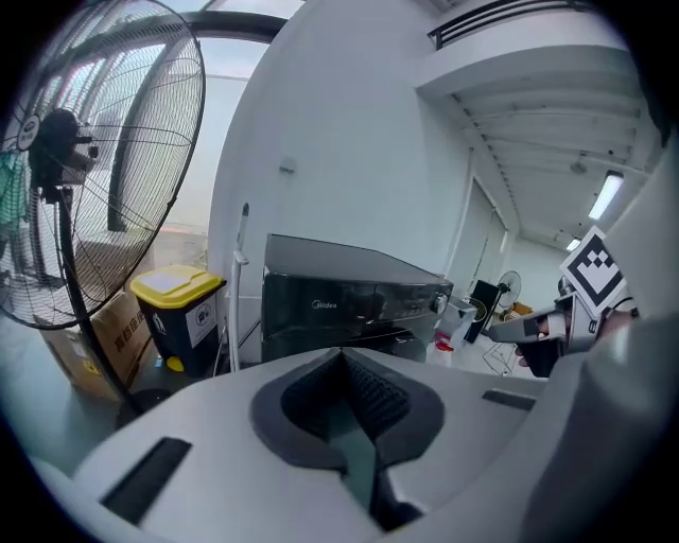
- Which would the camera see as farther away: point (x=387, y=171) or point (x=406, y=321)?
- Point (x=387, y=171)
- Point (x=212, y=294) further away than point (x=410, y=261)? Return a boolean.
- False
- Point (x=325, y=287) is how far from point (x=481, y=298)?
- Roughly 2.970 meters
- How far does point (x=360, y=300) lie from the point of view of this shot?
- Roughly 0.306 meters
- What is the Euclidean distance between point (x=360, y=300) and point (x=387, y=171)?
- Roughly 1.111 meters
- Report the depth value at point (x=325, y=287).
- Roughly 0.271 meters
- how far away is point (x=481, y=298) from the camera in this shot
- Roughly 2.066 meters
